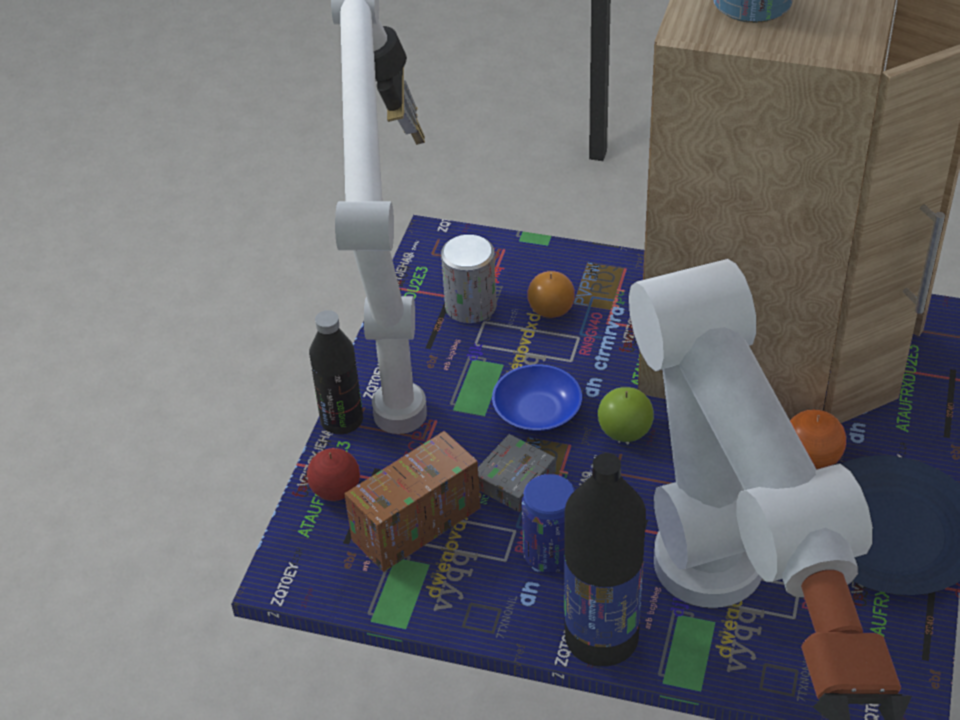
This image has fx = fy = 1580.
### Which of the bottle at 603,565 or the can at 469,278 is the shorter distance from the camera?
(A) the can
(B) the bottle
B

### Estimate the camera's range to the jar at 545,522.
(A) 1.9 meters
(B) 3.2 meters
A

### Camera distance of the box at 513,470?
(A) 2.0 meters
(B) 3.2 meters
A

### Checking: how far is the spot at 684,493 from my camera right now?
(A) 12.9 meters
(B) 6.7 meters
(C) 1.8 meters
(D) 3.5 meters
C

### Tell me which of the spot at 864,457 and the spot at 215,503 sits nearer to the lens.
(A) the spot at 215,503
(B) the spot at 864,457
B

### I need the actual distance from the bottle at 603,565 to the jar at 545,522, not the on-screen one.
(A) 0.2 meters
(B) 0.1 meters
A

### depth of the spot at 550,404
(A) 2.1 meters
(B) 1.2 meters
A

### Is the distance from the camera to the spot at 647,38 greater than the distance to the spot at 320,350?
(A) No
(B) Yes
B

